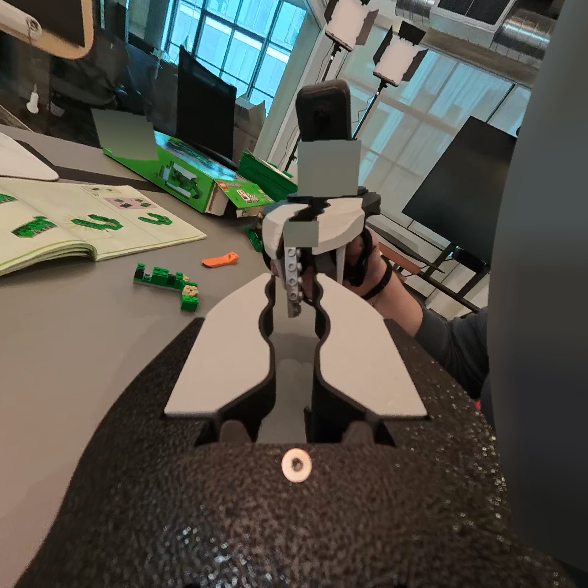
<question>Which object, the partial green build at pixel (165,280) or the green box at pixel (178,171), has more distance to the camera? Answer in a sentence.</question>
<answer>My answer is the green box.</answer>
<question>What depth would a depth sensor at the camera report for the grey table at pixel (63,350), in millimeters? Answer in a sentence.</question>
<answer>Its depth is about 182 mm.</answer>
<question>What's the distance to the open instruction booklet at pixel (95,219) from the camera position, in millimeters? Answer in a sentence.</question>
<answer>That's 326 mm.</answer>
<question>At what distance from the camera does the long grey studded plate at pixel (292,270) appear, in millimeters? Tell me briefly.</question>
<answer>Roughly 133 mm.</answer>
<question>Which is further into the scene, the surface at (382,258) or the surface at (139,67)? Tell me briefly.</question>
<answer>Farther: the surface at (139,67)</answer>
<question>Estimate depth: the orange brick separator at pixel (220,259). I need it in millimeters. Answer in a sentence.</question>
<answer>It's roughly 399 mm from the lens.</answer>
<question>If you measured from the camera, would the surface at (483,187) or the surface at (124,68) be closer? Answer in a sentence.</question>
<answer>That's the surface at (483,187).</answer>
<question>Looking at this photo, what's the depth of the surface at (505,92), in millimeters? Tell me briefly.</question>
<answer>Approximately 3123 mm.</answer>
